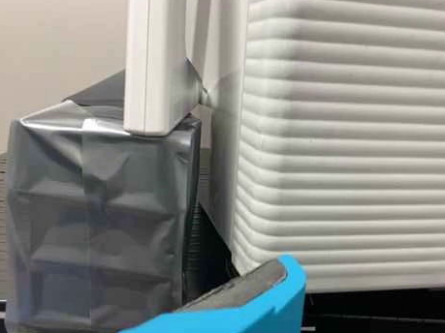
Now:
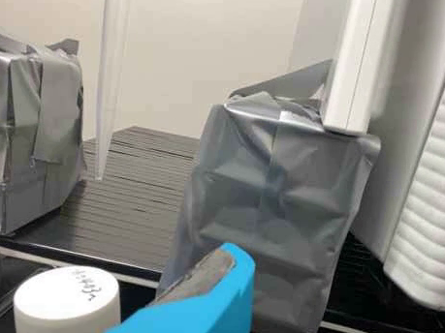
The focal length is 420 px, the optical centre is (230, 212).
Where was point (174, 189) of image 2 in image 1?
hidden
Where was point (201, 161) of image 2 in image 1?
[11, 182]
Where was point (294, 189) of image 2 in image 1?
[116, 197]
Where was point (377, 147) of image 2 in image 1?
[187, 144]
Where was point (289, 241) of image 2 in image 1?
[127, 250]
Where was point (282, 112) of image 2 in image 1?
[86, 120]
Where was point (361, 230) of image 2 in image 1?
[217, 222]
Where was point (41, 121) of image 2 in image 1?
out of view
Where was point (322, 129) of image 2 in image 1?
[128, 133]
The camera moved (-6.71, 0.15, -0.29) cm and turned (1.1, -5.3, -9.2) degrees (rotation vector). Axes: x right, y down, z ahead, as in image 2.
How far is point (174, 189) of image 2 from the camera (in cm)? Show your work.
Same point in image 1: hidden, so can't triangulate
Estimated depth ≈ 45.4 cm
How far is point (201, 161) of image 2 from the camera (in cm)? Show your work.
Same point in image 1: (11, 182)
Lens distortion: small
With the camera's turn undone = (11, 182) rotated by (-1.1, 5.3, 9.2) degrees = (65, 161)
Shift in x = 65 − 201 = -136 px
Pixels from centre = 65 − 230 = -165 px
Depth = (focal length × move right − pixels from centre × move ahead) ÷ shift = (420 × (-6.71) − (-165) × (-0.29)) ÷ (-136) = (-2818.2 − 47.85) ÷ (-136) = -2866.05 ÷ (-136) = 21.1 cm
